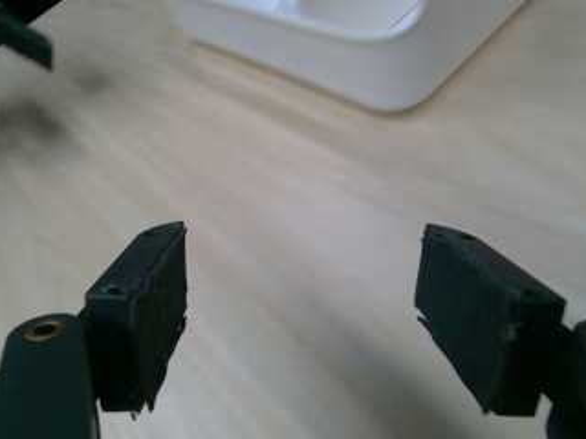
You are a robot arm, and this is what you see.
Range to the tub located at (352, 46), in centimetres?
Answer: 17.1
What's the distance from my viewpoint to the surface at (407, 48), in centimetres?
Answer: 16.5
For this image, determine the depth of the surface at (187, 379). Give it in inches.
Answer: 6.1
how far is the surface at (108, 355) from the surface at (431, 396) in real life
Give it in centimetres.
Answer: 10.5
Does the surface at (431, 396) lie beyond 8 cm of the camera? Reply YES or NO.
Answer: YES
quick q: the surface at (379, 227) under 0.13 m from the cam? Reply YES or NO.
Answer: NO
